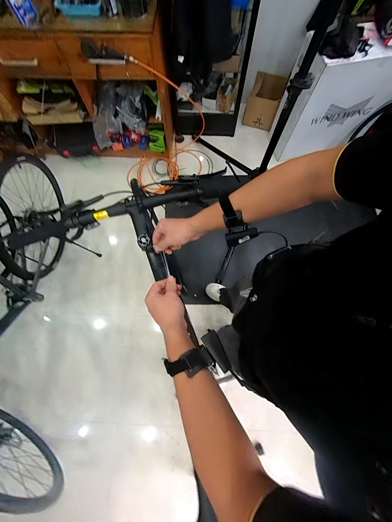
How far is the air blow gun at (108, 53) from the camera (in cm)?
105.1
